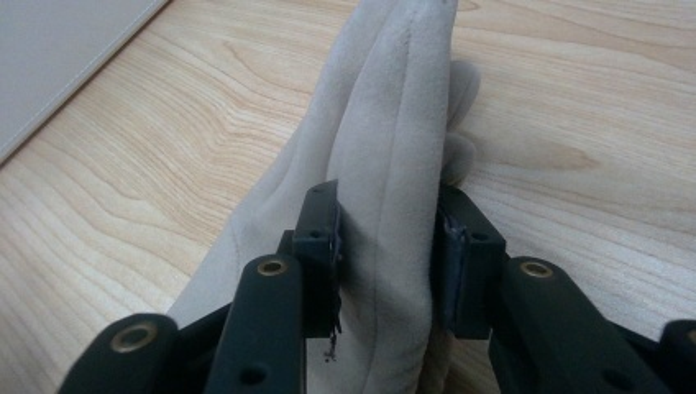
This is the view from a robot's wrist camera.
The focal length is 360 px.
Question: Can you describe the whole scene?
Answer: Two black gripper jaws come in from the bottom of the view and close around a pale grey glove with visible seams. Behind it is a light wood-grain surface, and a flat greyish item with a stitched edge sits in the upper left corner.

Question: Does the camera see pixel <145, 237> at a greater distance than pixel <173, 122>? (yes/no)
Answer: No.

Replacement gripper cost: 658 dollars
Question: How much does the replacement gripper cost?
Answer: 658 dollars

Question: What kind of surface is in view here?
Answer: It is a light surface with a wood-grain pattern.

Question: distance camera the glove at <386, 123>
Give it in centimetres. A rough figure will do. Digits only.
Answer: 9

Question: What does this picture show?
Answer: A black robot gripper is holding a pale grey, soft-looking glove above a wood-grain surface.

